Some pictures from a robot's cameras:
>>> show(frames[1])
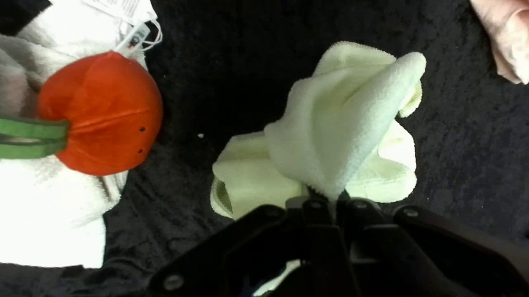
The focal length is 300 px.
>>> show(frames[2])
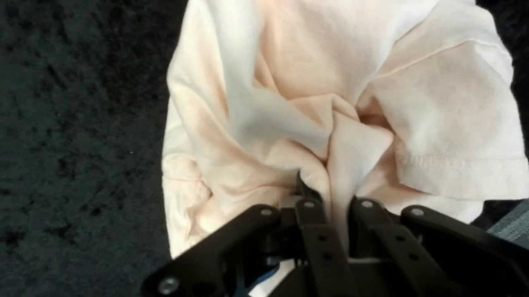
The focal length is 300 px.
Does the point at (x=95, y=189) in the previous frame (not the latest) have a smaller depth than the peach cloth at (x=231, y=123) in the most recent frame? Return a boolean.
false
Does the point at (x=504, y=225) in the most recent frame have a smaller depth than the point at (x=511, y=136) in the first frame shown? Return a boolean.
true
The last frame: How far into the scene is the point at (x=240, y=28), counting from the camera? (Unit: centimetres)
13.2 cm
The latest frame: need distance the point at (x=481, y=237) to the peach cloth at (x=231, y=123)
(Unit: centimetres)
10.7 cm
